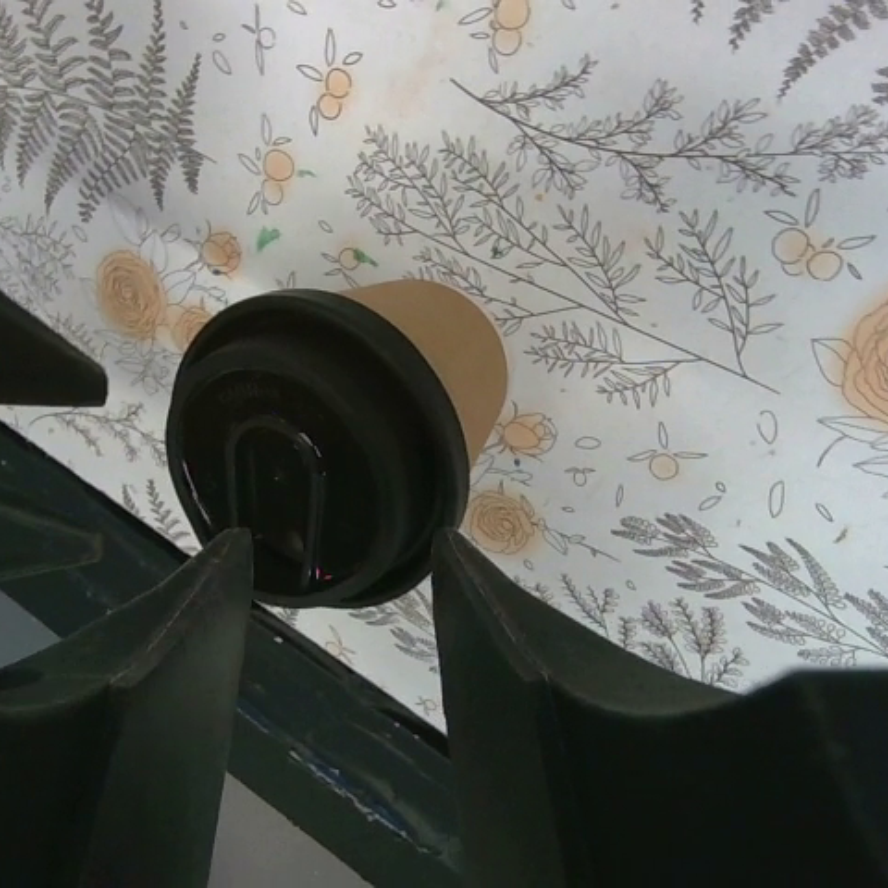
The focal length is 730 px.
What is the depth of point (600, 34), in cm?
20.5
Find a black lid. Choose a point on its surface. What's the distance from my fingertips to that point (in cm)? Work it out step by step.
Where the fingertips would meet: at (339, 545), depth ≈ 14.9 cm
Black lid: at (315, 435), depth ≈ 17.1 cm
Forward = object depth - fingertip depth = 17.1 - 14.9 = 2.2 cm
Right of the fingertips ≈ -0.6 cm
Down from the fingertips ≈ -2.3 cm
Total distance = √(forward² + right² + down²) = √(2.2² + (-0.6)² + (-2.3)²) = 3.2 cm
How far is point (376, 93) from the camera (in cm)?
24.0
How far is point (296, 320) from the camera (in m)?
0.172
